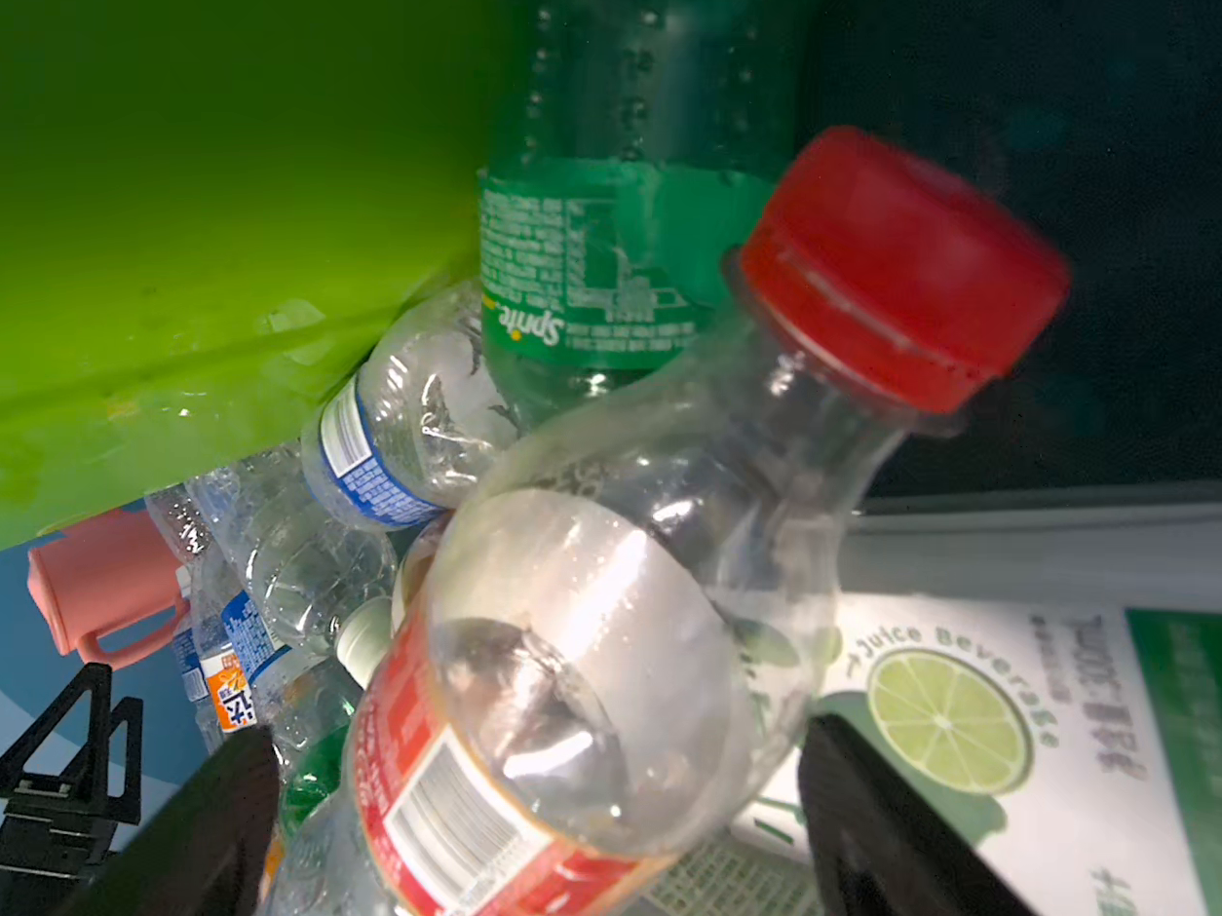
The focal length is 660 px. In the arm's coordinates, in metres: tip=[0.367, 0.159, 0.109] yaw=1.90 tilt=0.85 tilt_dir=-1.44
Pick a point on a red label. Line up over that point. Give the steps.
Red label: at (503, 885)
Going straight down, the gripper lands at: (508, 762)
Gap right in the picture ≈ 0.002 m
Gap up in the picture ≈ -0.020 m
Picture right, in the arm's axes = (cos(yaw), sin(yaw)) = (cos(1.90), sin(1.90)) = (-0.323, 0.946)
Picture up, in the arm's axes = (-sin(yaw), cos(yaw)) = (-0.946, -0.323)
Move = gap right × picture right + gap up × picture up = 0.002 × (-0.323, 0.946) + (-0.020) × (-0.946, -0.323) = (0.018, 0.008) m
New position = tip + move = (0.367, 0.159) + (0.018, 0.008) = (0.385, 0.167) m
Distance to move = √(0.018² + 0.008²) = 0.01970 m
Lined up before moving (within 0.02 m)? 0.01970 < 0.02, so yes
